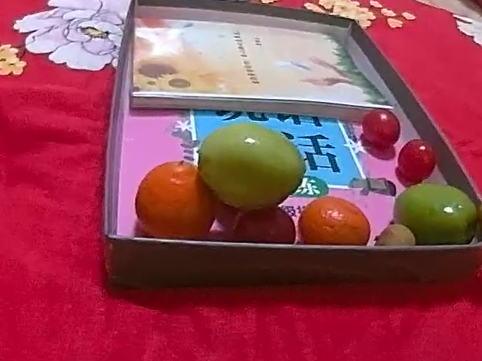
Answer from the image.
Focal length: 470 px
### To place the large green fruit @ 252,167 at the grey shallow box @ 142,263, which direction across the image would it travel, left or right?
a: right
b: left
b

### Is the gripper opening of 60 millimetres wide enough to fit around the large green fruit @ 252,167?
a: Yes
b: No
a

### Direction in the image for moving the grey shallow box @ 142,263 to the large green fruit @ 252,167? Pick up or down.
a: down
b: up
b

